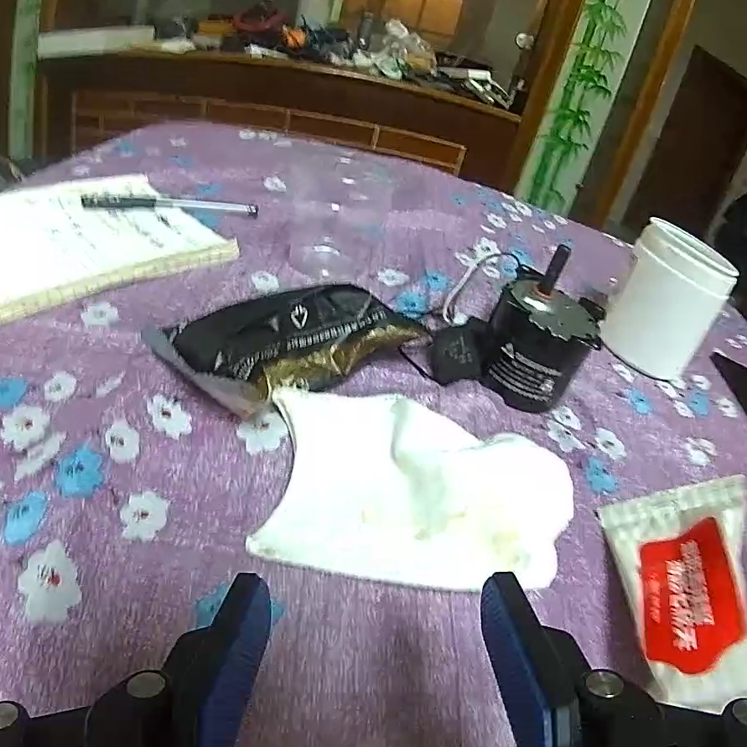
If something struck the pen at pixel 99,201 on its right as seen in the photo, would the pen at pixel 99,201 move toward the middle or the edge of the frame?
the edge
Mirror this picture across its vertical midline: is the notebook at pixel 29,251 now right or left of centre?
right
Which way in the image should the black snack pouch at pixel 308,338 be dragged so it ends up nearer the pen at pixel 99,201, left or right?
left
